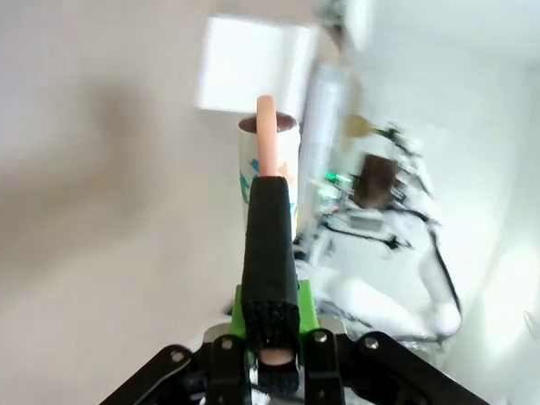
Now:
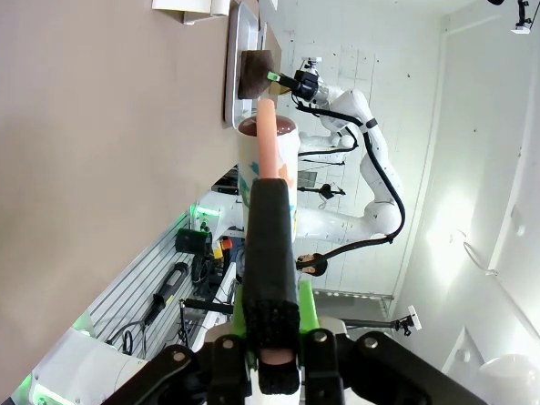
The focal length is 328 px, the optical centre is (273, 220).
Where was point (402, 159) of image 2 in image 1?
[474, 212]
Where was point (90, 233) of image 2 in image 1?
[114, 374]
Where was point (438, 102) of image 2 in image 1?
[516, 154]
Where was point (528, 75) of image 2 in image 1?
out of view
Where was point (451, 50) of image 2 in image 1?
[532, 100]
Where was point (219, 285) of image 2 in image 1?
hidden
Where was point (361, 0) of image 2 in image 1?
[445, 40]
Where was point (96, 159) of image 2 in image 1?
[119, 308]
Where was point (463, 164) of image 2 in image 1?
[534, 225]
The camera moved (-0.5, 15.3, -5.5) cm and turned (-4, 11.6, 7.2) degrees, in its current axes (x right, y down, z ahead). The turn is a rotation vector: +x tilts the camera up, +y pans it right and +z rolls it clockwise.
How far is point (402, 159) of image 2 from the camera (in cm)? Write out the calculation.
Same point in image 1: (474, 212)
Lens distortion: too large to triangulate
Depth ≈ 386.6 cm
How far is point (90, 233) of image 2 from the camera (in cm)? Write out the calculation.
Same point in image 1: (114, 374)
Lens distortion: too large to triangulate
Depth ≈ 32.3 cm
